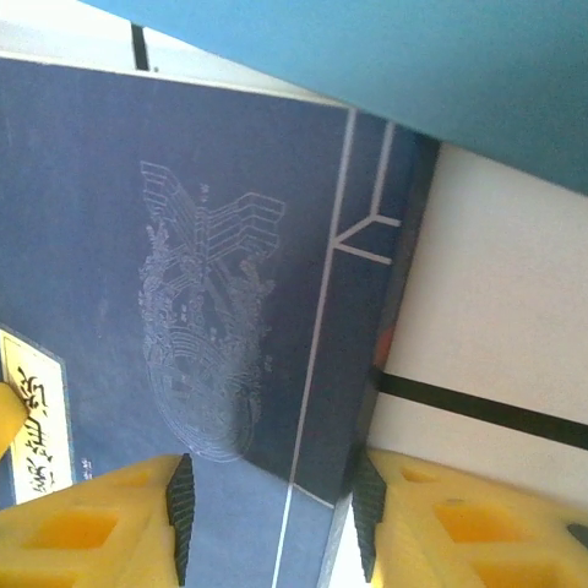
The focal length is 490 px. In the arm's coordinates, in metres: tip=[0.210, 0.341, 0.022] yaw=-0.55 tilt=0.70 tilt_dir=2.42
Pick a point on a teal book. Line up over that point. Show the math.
Teal book: at (423, 74)
Going straight down, the gripper lands at: (279, 472)
Error right in the image ~ 0.025 m
Error up in the image ~ 0.069 m
Image right, in the arm's axes = (cos(yaw), sin(yaw)) = (cos(-0.55), sin(-0.55)) = (0.853, -0.523)
Image up, in the arm's axes = (-sin(yaw), cos(yaw)) = (0.523, 0.853)
Move = error right * image right + error up * image up = 0.025 * (0.853, -0.523) + 0.069 * (0.523, 0.853) = (0.057, 0.046) m
Target = tip + move = (0.210, 0.341) + (0.057, 0.046) = (0.267, 0.387) m
Length of the move = sqrt(0.057**2 + 0.046**2) = 0.073 m
Lined up before moving (within 0.02 m)? 0.073 >= 0.02, so no
